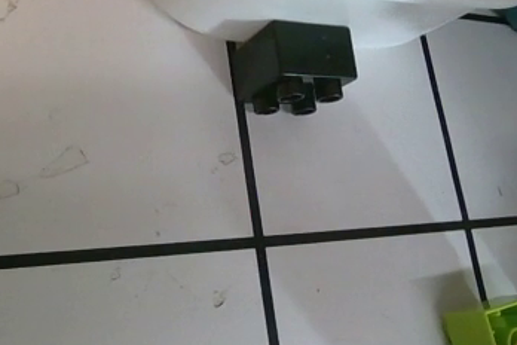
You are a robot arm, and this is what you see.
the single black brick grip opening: 4.4 centimeters.
